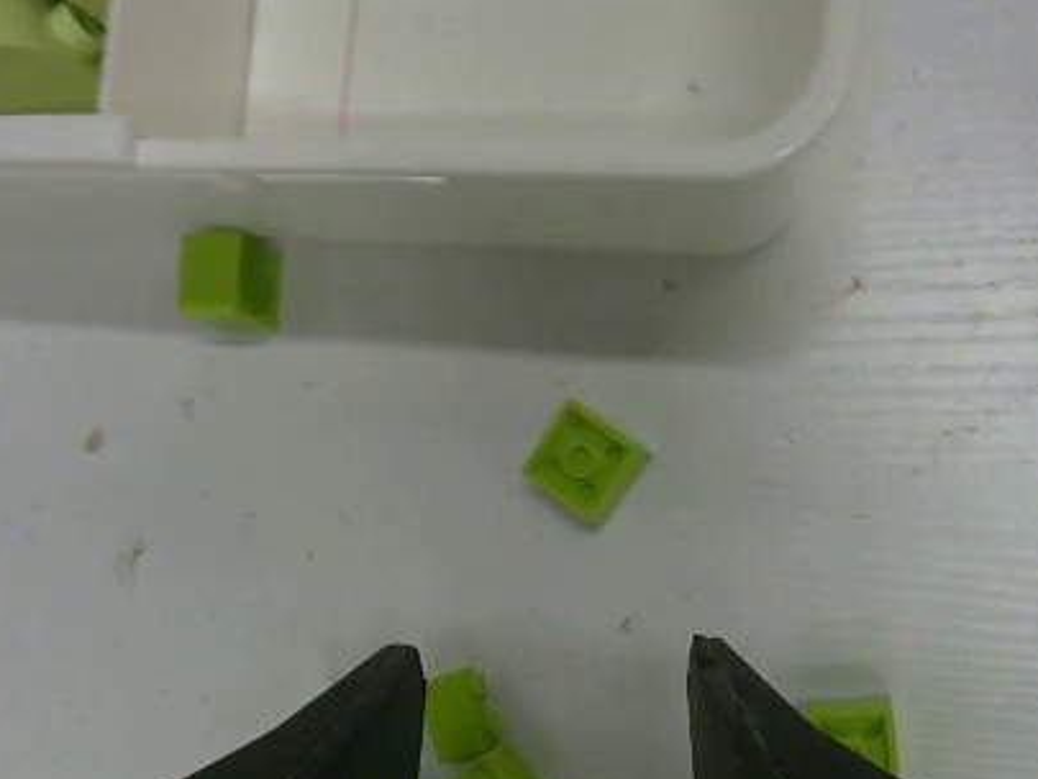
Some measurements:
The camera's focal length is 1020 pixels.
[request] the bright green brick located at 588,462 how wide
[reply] 1.8 cm
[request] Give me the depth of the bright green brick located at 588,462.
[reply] 17.8 cm
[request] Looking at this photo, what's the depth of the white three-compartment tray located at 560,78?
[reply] 18.9 cm
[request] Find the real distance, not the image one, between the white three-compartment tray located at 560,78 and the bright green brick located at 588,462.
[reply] 7.4 cm
